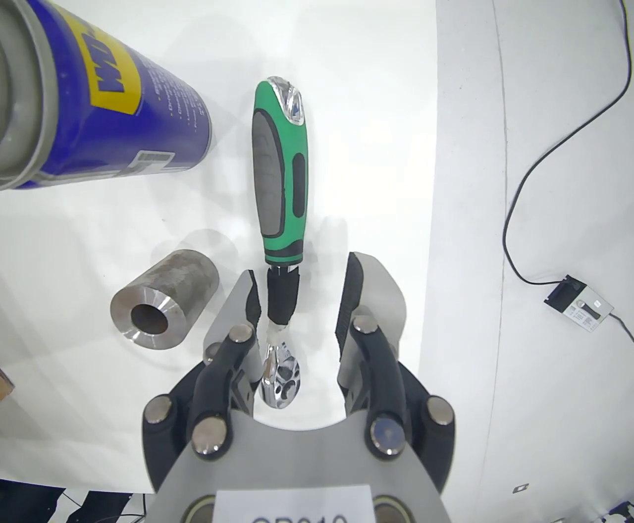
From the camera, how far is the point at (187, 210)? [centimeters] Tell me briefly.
The camera is 14.3 centimetres from the point at (187, 210).
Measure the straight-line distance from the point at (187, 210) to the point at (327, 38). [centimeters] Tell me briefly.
Around 11.8 centimetres.
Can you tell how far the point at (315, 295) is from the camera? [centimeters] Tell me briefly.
It's about 16.9 centimetres away.
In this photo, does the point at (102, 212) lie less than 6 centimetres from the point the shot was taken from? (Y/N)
N.
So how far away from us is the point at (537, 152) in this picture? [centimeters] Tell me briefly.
Looks like 62.4 centimetres.
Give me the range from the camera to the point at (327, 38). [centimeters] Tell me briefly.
Approximately 10.8 centimetres.
